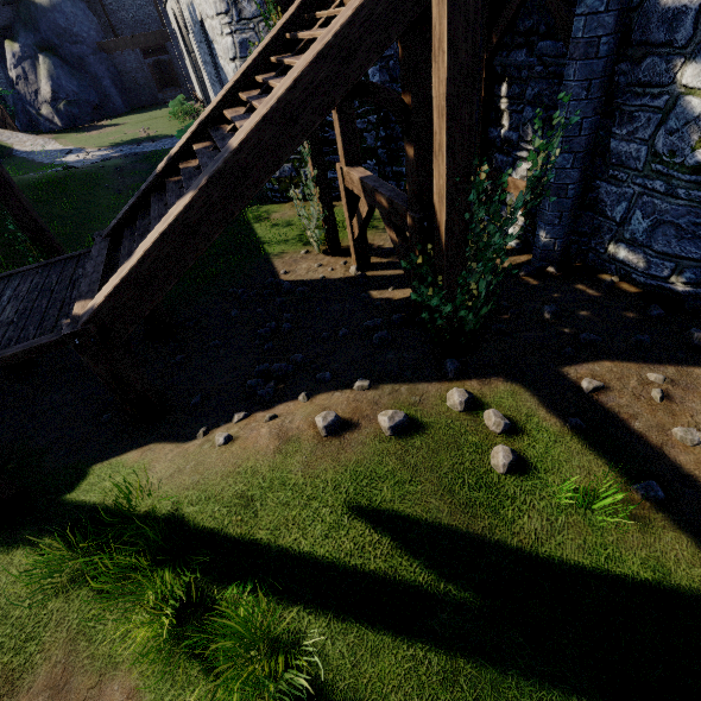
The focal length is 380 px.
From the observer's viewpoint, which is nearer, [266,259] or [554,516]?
[554,516]

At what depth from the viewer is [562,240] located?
7058mm

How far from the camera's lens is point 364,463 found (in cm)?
416

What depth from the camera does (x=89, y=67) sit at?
38616 millimetres

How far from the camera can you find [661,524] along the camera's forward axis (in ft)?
12.0

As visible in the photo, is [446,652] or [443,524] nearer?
[446,652]

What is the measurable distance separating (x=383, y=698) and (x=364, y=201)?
7.33 meters

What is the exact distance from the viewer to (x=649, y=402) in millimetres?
4548

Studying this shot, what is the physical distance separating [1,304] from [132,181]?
16.3m

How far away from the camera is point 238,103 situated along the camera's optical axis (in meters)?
6.57

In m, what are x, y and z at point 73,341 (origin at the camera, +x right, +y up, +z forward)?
(-3.49, 0.11, 4.86)

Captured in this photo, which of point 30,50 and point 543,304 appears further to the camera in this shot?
point 30,50

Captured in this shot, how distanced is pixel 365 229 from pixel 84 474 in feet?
22.5

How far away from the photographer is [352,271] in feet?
31.4

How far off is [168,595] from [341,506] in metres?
1.75

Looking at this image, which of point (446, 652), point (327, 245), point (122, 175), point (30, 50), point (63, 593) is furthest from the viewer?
point (30, 50)

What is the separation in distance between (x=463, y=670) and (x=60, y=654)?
11.5 ft

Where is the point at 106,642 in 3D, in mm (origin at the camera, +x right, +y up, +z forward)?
(-2072, -2480, 3266)

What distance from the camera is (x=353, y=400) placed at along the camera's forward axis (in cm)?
491

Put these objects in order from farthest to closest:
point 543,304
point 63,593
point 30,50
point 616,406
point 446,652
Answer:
point 30,50
point 543,304
point 616,406
point 63,593
point 446,652

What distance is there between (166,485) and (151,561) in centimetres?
79

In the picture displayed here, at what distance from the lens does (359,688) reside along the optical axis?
2.90 meters

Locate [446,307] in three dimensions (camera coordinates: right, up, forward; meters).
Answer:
(1.33, 0.60, 5.24)
